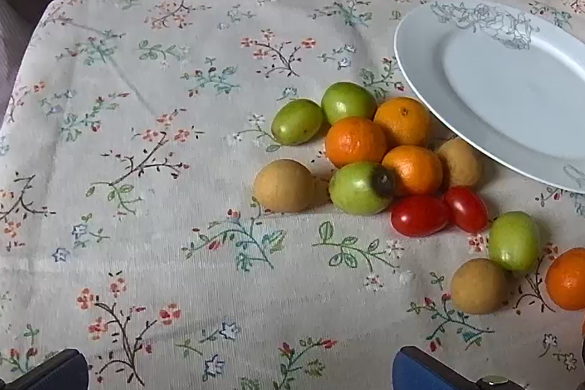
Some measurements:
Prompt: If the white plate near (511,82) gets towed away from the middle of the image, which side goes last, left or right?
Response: Left

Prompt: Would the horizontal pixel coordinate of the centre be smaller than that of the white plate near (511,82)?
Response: Yes

